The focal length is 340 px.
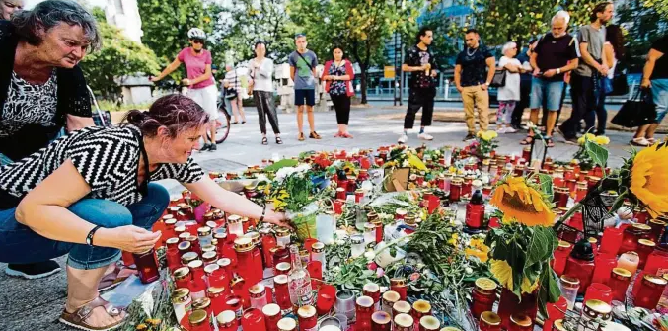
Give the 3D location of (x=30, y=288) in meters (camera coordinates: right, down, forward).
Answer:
(-1.68, 0.68, 1.87)

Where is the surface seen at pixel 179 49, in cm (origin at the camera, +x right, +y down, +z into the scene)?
(-992, -740, 2159)

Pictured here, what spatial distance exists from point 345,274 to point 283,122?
9.14 m

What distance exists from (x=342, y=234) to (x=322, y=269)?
41 cm

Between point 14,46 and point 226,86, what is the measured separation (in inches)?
293

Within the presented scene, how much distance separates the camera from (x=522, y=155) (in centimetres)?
410

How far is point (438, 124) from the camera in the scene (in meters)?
8.16

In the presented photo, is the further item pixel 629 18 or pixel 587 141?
pixel 629 18

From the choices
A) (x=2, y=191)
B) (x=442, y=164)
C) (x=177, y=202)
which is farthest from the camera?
(x=442, y=164)

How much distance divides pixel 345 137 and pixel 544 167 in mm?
3780

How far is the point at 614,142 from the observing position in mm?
5091

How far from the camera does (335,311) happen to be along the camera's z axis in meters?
1.40

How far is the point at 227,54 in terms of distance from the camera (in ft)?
80.1

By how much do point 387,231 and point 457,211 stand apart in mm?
722

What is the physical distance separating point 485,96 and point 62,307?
5.51 meters

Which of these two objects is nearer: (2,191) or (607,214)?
(607,214)

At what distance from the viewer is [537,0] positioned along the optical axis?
204 inches

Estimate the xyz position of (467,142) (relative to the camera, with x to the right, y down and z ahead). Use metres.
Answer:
(2.16, -0.37, 5.42)

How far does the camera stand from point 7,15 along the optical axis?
85.0 inches

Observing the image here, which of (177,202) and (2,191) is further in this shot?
(177,202)

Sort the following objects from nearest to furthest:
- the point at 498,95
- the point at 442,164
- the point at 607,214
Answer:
1. the point at 607,214
2. the point at 442,164
3. the point at 498,95

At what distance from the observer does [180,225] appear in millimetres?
2159

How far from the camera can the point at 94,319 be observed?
5.02ft
